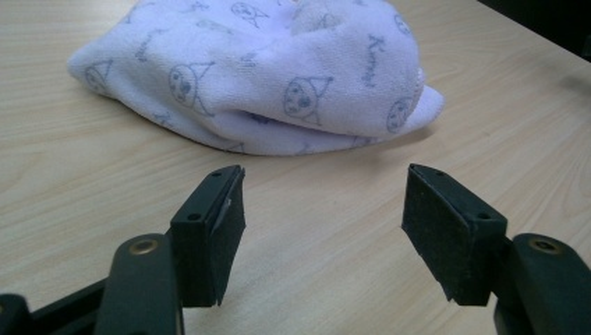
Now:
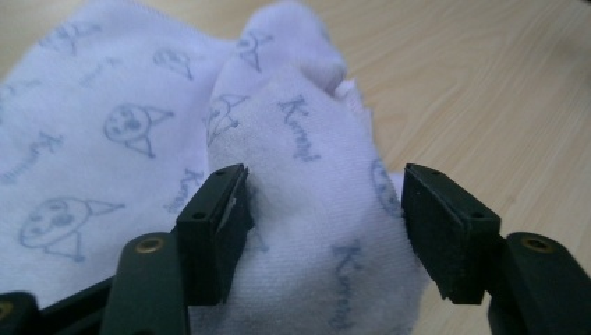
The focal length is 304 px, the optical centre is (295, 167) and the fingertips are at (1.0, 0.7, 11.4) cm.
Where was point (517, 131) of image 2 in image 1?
[499, 103]
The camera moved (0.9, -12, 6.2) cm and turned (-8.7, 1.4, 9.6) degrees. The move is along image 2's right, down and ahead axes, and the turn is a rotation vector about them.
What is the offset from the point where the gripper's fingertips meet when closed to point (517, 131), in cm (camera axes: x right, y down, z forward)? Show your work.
In image 1: (499, 103)
Lens distortion: small
Corrected for the turn = (499, 103) rotated by (8.7, -1.4, -9.6) degrees = (481, 20)
Disparity in y = 20 − 131 = -111 px
Pixels from centre = 20 − 167 = -147 px
Depth = (focal length × move down − pixels from centre × move ahead) / disparity = (304 × (-12) − (-147) × 6.2) / (-111) = (-3648 − (-911.4)) / (-111) = -2736.6 / (-111) = 24.7 cm
Right of the camera ≈ 18.3 cm
Down from the camera ≈ -3.0 cm
Offset = (right, down, depth) − fingertips = (18.3, -3.0, 24.7) − (1.0, 0.7, 11.4) = (17.3, -3.7, 13.3) cm
Is that point where the fingertips would close? no
